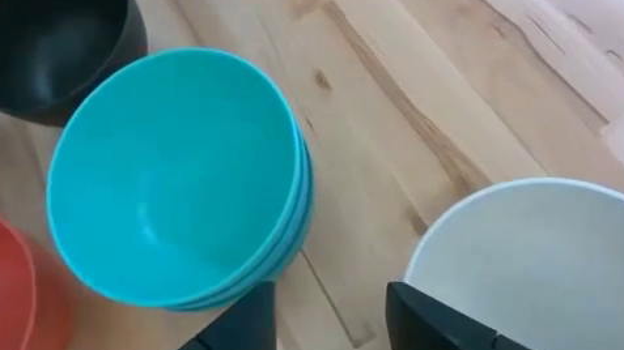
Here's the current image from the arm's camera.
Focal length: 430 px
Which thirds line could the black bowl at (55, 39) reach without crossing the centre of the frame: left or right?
left
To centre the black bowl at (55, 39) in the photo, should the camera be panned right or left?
left
